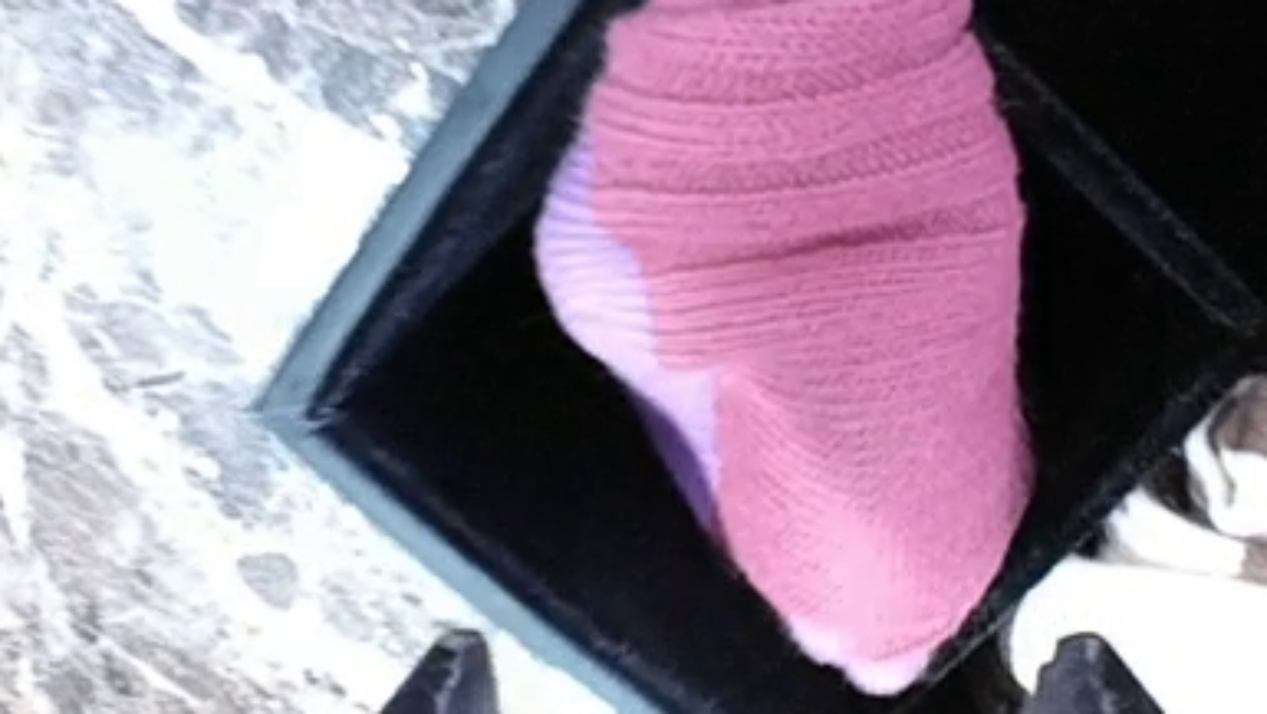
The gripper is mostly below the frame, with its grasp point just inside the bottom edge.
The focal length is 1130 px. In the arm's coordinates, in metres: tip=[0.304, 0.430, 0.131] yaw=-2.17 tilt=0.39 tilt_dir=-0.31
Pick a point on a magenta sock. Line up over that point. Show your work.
Magenta sock: pixel (778, 241)
Going straight down, the gripper lands at: (821, 476)
Error right in the picture ≈ -0.005 m
Error up in the picture ≈ 0.028 m
Picture right, in the arm's axes = (cos(yaw), sin(yaw)) = (cos(-2.17), sin(-2.17)) = (-0.564, -0.826)
Picture up, in the arm's axes = (-sin(yaw), cos(yaw)) = (0.826, -0.564)
Move = error right * picture right + error up * picture up = -0.005 * (-0.564, -0.826) + 0.028 * (0.826, -0.564) = (0.026, -0.012) m
Target = tip + move = (0.304, 0.430) + (0.026, -0.012) = (0.330, 0.418) m
Distance to move = sqrt(0.026^2 + (-0.012)^2) = 0.029 m
Lined up already (within 0.02 m)? 0.029 >= 0.02, so no
